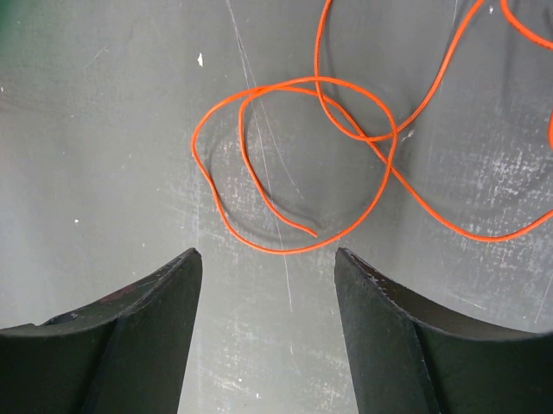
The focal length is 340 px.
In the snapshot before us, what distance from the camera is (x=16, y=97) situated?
23.8cm

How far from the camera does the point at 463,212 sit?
15.5 centimetres

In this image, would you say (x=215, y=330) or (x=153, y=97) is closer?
(x=153, y=97)

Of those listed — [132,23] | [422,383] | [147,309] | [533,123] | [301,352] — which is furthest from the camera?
[301,352]

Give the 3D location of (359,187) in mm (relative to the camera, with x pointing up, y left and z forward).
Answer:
(11, -41, 169)

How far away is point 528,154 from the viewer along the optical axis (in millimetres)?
139

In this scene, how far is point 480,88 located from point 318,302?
13.4 centimetres

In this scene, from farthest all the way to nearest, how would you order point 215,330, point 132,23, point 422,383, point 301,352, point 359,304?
point 215,330 → point 301,352 → point 132,23 → point 359,304 → point 422,383

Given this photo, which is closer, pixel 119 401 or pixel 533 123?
pixel 119 401

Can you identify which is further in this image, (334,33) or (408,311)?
(334,33)

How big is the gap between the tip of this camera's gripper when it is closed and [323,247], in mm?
47

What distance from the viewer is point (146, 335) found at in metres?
0.083

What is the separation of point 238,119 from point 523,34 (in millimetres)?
126

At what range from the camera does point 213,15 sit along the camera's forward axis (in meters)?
0.170

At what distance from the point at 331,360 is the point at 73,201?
0.214m

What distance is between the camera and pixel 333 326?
0.652 ft

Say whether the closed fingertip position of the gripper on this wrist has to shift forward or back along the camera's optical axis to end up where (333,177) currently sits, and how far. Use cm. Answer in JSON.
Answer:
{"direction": "forward", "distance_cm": 2.3}

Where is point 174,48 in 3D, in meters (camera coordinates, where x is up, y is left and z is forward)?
(0.088, 0.055, 0.183)

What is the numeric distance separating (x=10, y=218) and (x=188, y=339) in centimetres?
25.4

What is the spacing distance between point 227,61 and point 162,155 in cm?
7.0

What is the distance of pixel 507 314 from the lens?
0.161 metres

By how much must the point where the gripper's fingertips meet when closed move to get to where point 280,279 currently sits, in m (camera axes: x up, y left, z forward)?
(-0.022, -0.006, 0.054)

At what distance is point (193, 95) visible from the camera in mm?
187

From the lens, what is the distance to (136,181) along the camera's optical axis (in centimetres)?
22.1

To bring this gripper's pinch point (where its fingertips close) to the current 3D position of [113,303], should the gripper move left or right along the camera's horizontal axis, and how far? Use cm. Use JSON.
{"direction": "left", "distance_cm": 3.8}

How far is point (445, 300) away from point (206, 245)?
140 mm

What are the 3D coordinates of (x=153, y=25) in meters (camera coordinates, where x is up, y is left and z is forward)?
(0.101, 0.067, 0.183)
